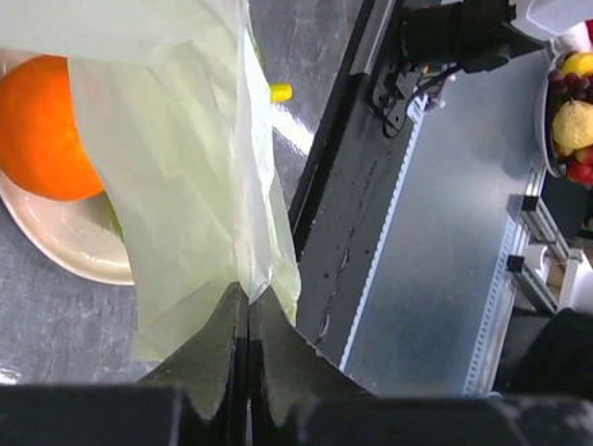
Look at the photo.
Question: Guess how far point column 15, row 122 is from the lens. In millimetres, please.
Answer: 240

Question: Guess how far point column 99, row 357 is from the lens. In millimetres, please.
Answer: 351

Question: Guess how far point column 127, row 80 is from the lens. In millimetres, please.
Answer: 152

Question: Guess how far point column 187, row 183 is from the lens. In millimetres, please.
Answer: 148

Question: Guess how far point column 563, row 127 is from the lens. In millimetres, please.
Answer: 888

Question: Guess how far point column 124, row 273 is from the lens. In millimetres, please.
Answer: 347

